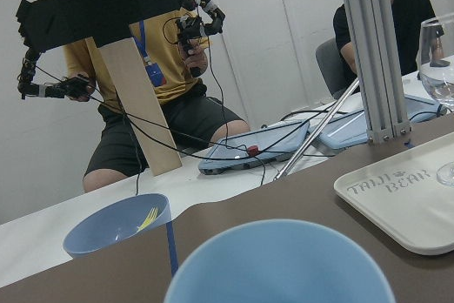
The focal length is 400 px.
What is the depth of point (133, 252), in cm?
59.4
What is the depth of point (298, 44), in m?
2.545
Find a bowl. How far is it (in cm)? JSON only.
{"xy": [116, 222], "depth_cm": 80.7}
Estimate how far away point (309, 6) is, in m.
2.491
